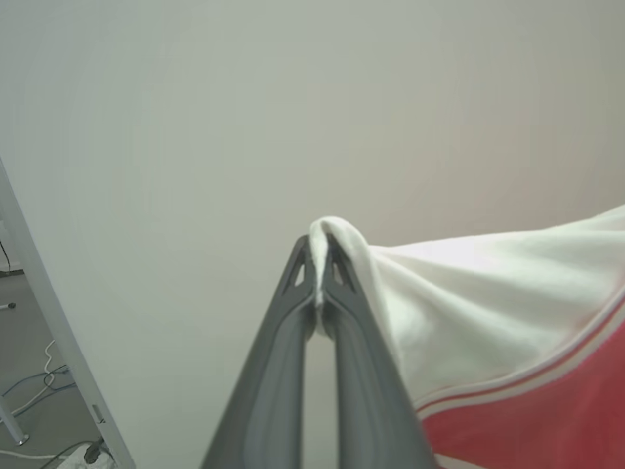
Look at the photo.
What's the range from the camera to point column 428, row 117, in inches? Return JSON. Answer: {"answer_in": 11.5}
Check if point column 215, row 225 is closer to camera than the pale wall seen at column 281, row 98. Return JSON. Answer: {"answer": false}
For point column 152, row 318 and point column 452, row 102, how much farther from the camera is the first, in inches? Return JSON. Answer: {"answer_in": 2.9}
How far is point column 452, row 102 to the pale wall seen at column 281, row 98, in inches? Return JSON. Answer: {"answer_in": 6.2}
What depth would a depth sensor at the camera report for point column 167, row 286, in inches? Return JSON. Answer: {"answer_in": 13.8}
Can you tell how far point column 121, row 120 is from the camera, in inches? Return JSON. Answer: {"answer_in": 11.0}
Can you tell how far point column 377, row 157 is from the camera, in inches? Return JSON. Answer: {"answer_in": 12.0}
